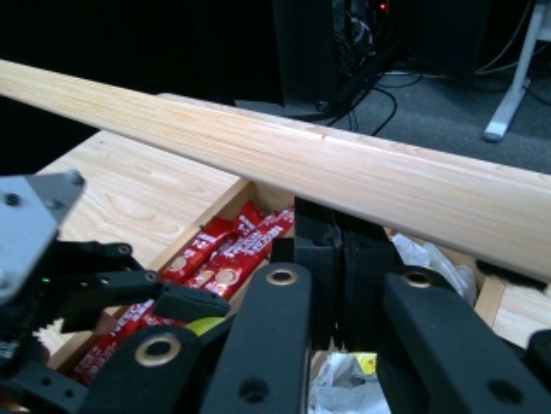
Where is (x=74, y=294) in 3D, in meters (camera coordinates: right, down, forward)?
(-0.094, 0.041, 0.180)

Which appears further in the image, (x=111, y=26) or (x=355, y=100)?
(x=355, y=100)

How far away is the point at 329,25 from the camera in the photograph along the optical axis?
1403 millimetres

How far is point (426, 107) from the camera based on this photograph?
63.72 inches

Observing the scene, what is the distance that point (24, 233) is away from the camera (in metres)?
0.13

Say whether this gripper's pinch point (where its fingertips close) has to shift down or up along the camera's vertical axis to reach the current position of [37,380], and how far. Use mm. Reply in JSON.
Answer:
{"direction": "down", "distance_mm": 61}

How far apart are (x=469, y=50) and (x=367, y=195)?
1.61 metres

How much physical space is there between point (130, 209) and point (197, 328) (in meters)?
0.29

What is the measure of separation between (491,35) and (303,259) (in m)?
2.01

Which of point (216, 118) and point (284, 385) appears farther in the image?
point (216, 118)

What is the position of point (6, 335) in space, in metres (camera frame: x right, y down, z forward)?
(-0.105, 0.050, 0.152)

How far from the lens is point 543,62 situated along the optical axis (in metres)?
1.70

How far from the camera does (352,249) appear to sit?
0.08 metres

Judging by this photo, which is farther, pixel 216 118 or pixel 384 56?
pixel 384 56

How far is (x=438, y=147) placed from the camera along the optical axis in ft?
4.63

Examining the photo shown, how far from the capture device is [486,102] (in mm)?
1562

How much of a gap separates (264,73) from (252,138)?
60.92 inches

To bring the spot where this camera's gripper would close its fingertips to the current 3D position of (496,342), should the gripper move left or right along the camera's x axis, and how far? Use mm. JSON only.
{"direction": "right", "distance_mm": 18}

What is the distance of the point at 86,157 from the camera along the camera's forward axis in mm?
575

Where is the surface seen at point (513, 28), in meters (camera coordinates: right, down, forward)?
(1.051, -0.786, 1.577)

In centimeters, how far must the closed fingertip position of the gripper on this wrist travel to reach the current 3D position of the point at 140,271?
13.3

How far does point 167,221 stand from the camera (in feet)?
1.43

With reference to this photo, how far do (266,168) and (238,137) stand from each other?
1.1 centimetres

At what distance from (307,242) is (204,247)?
0.22 m

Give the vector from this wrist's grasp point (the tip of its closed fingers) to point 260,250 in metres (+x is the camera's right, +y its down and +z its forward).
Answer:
(-0.026, 0.026, 0.168)

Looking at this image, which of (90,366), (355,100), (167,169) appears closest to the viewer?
(90,366)

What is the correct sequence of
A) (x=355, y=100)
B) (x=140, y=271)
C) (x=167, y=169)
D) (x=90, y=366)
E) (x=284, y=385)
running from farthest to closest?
(x=355, y=100)
(x=167, y=169)
(x=90, y=366)
(x=140, y=271)
(x=284, y=385)
